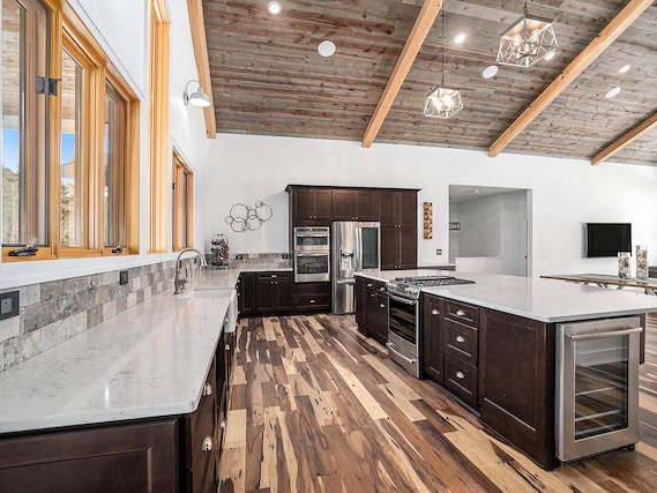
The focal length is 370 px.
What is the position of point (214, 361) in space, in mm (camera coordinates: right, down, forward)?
(-496, 503, 1608)

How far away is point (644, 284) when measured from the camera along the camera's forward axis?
14.0ft

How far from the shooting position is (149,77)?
8.99 feet

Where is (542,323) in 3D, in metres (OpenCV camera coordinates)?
(1.16, 0.42, 1.94)

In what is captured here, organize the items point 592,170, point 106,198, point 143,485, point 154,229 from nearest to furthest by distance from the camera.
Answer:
point 143,485
point 106,198
point 154,229
point 592,170

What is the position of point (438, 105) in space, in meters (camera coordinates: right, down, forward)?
(1.14, -1.47, 3.77)

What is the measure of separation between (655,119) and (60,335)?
9.79 meters

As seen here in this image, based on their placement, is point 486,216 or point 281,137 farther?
point 486,216

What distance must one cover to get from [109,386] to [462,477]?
179 centimetres

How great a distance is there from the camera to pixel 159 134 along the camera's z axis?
119 inches

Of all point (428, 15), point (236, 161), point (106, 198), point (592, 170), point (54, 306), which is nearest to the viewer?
point (54, 306)

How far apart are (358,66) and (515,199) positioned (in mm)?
5533

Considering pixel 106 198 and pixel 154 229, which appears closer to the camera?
pixel 106 198

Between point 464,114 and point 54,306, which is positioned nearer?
point 54,306

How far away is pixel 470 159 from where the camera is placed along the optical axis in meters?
7.69

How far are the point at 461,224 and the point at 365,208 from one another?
5.73 metres

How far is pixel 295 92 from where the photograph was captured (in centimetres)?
588

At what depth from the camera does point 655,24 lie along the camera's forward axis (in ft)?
17.0

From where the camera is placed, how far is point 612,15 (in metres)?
4.87

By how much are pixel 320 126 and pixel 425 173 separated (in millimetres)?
2378

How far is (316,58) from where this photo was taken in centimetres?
530

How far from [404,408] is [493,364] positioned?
76cm

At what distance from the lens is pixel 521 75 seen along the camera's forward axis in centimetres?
584
